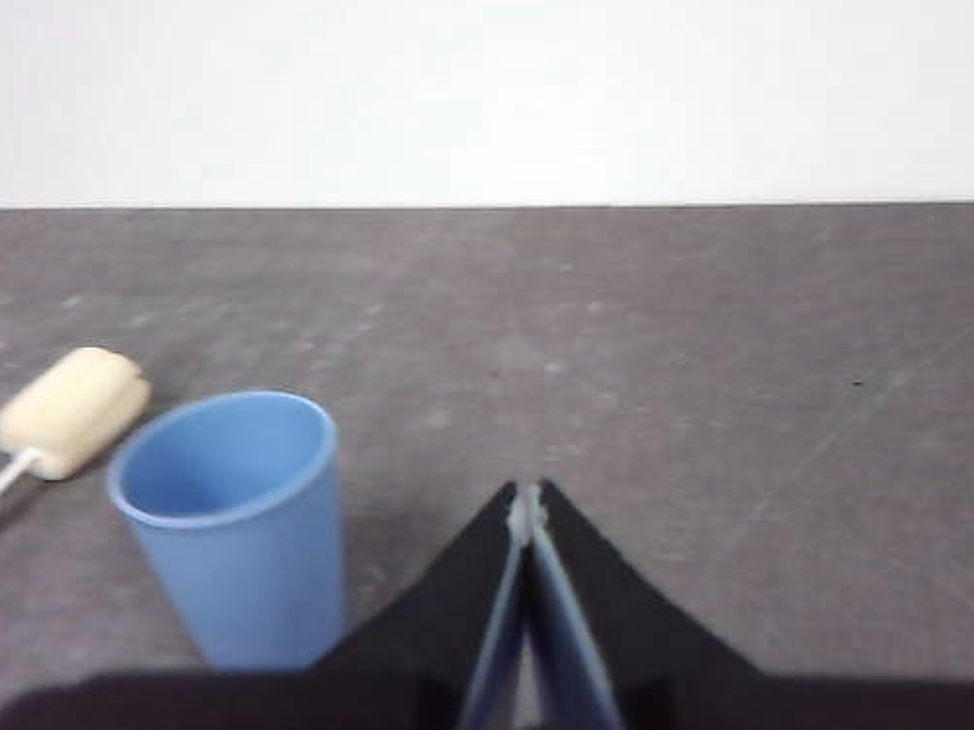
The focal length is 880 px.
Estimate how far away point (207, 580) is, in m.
0.293
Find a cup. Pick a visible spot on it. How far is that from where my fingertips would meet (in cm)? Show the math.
Where the fingertips would meet: at (528, 502), depth ≈ 13.4 cm
Cup: at (225, 490), depth ≈ 36.0 cm
Forward = object depth − fingertip depth = 36.0 − 13.4 = 22.6 cm
Right of the fingertips ≈ -12.4 cm
Down from the fingertips ≈ 3.9 cm
Straight-line distance = √(forward² + right² + down²) = √(22.6² + (-12.4)² + 3.9²) = 26.1 cm
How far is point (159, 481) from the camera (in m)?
0.339
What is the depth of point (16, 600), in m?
0.422
